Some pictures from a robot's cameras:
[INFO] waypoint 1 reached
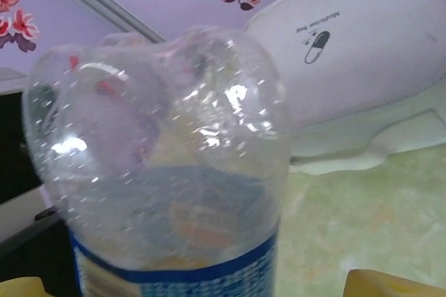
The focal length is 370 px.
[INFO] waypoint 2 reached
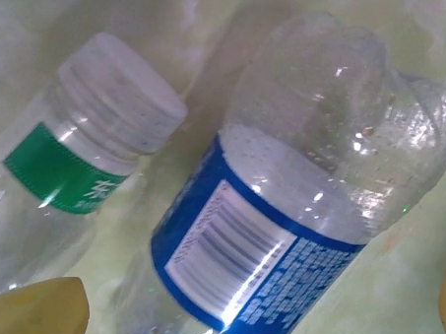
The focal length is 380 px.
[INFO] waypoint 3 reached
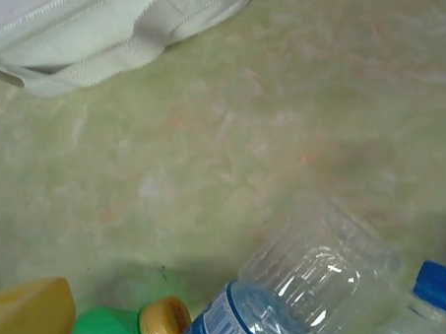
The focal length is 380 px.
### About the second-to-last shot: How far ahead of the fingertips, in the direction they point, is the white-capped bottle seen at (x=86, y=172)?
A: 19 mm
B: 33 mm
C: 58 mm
B

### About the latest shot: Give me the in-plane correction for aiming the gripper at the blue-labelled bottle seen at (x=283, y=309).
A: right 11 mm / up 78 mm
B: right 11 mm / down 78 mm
B

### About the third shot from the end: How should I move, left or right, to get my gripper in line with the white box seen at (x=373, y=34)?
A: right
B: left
A

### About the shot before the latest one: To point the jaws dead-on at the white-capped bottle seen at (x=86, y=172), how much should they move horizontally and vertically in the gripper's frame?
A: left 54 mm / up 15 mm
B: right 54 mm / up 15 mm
A

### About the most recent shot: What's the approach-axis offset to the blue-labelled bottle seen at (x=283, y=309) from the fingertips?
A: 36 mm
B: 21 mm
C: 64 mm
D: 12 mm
C

